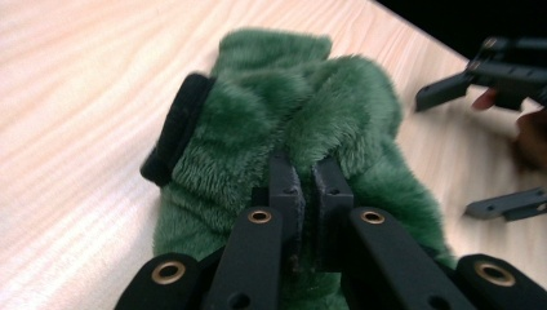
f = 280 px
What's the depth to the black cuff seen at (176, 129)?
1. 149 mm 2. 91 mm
2
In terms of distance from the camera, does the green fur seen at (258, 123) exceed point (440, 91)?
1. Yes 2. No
2
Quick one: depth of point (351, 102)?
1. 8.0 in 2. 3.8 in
2
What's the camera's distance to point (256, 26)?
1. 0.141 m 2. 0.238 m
2
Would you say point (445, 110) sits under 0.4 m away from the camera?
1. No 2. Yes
2
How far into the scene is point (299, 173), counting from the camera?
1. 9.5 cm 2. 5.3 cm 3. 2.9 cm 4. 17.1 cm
1
